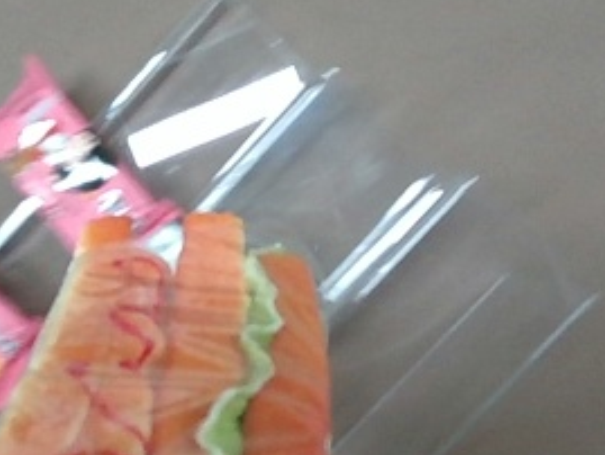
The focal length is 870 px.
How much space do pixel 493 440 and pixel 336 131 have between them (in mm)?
207

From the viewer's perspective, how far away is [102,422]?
117 millimetres

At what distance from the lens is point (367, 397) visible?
52.1 cm

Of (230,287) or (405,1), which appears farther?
(405,1)

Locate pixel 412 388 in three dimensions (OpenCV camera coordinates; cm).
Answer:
(6.5, 9.7, 52.1)

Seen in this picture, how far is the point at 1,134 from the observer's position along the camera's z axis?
0.46m

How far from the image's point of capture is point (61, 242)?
518mm

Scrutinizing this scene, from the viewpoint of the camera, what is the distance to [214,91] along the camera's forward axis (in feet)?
1.72

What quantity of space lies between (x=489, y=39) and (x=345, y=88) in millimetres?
88

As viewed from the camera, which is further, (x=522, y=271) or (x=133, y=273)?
(x=522, y=271)

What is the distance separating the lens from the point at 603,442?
20.49 inches

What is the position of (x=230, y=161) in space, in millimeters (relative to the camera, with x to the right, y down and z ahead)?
(-44, -39, 523)

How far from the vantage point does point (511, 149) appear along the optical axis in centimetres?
52.4

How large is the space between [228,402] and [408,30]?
0.43 meters

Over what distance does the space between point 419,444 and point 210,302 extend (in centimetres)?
40.0

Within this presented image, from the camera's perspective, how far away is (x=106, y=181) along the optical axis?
1.496 ft

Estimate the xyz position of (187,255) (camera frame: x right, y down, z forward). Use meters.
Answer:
(-0.022, 0.005, 0.162)

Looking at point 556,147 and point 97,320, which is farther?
point 556,147

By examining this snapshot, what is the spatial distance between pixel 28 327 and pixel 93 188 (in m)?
0.08

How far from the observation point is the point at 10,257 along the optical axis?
519 millimetres
